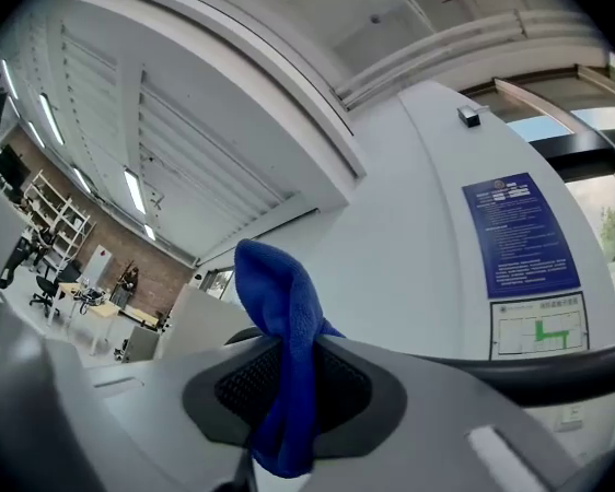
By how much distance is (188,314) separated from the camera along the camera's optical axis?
722 mm

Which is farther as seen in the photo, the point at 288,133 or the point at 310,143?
the point at 310,143

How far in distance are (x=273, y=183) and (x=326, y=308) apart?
4.064ft

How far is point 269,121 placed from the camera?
74.2cm

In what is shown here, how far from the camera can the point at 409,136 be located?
989mm

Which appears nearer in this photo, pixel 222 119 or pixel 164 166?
pixel 222 119

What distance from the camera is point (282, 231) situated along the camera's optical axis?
153.3cm

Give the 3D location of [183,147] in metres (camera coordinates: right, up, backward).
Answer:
(-1.192, 0.985, -1.249)

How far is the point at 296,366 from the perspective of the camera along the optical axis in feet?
0.274

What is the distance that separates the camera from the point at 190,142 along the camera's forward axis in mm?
1199

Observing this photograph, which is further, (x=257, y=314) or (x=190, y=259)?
(x=190, y=259)

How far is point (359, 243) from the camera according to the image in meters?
0.786

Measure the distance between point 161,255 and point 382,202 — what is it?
5.872 meters

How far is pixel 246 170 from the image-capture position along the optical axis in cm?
139.4

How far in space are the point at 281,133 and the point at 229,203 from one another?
4.551ft

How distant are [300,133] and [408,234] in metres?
0.762

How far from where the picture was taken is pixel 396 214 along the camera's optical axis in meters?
0.717

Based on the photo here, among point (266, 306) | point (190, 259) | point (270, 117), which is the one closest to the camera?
point (266, 306)

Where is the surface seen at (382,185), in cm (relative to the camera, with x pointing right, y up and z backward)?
(44.4, 36.2, -91.5)

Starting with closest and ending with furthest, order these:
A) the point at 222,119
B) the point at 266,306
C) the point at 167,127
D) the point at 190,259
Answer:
1. the point at 266,306
2. the point at 222,119
3. the point at 167,127
4. the point at 190,259

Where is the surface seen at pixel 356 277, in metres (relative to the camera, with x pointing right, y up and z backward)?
(0.208, -0.132, -0.684)

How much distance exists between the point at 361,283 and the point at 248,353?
0.634m

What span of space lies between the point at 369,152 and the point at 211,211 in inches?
82.26
